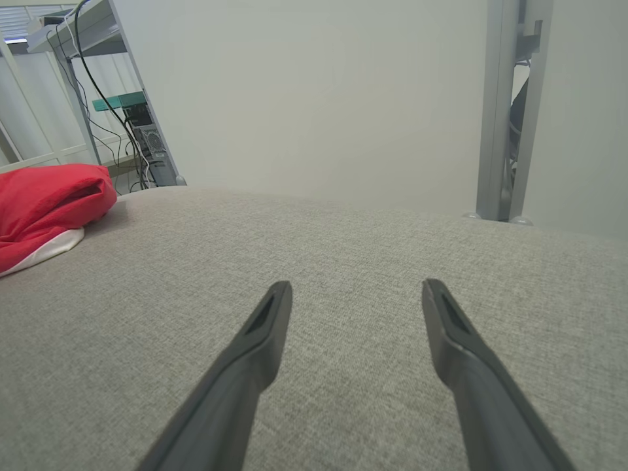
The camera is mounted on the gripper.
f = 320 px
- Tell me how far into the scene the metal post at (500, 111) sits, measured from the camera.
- The depth is 0.429 meters.
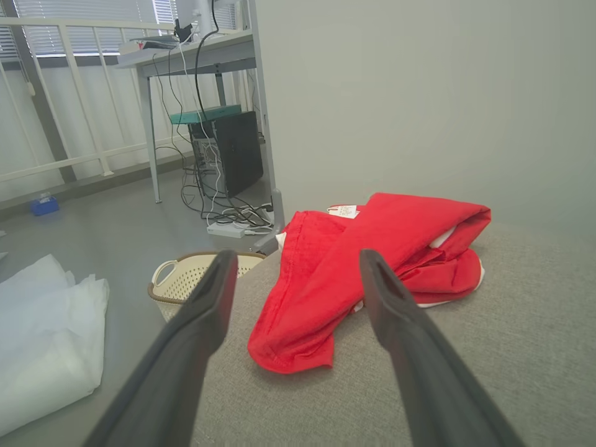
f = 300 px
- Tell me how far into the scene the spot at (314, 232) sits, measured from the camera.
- The depth is 0.382 meters.
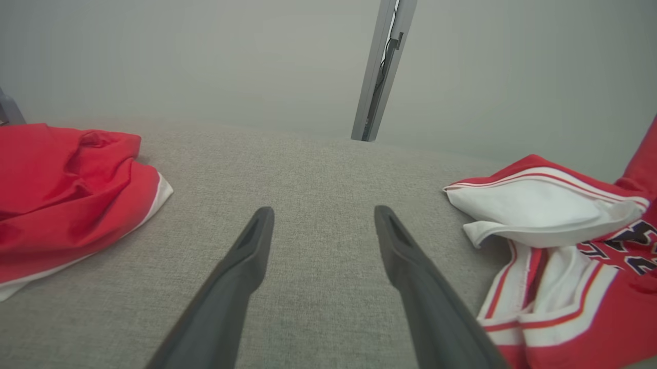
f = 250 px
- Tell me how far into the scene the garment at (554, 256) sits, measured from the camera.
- The depth is 0.174 meters.
